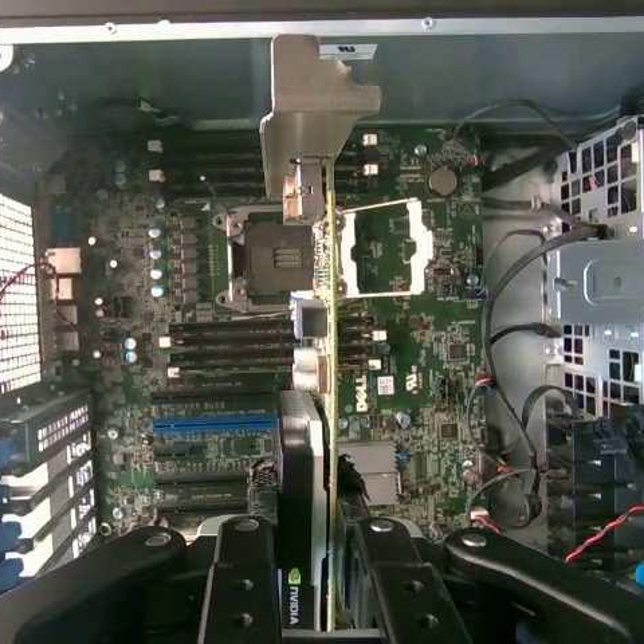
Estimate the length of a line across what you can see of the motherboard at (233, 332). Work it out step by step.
Physical span ≈ 28.5 cm
Endpoints: (81, 332), (479, 332)
Span in the image = 479 - 81 = 398 px
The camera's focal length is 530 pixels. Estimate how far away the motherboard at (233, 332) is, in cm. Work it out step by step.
Depth = focal length × physical span / span in the image = 530 × 28.5 / 398 = 38.0 cm
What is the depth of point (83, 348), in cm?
37.0
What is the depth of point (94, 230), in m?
0.373
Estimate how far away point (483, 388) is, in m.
0.374
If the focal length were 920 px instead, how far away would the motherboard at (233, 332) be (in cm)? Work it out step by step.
Depth = focal length × physical span / span in the image = 920 × 28.5 / 398 = 65.9 cm
